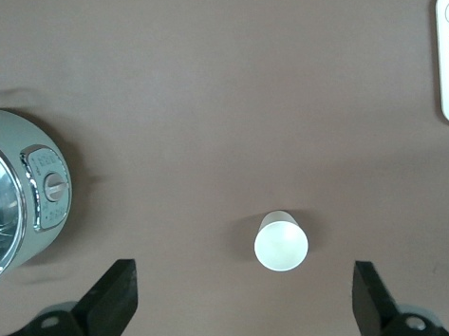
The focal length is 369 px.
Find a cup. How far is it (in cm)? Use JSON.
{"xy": [282, 241], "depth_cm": 52.0}
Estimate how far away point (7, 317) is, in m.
0.625
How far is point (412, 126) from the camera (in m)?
0.602
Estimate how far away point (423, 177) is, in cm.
61.2
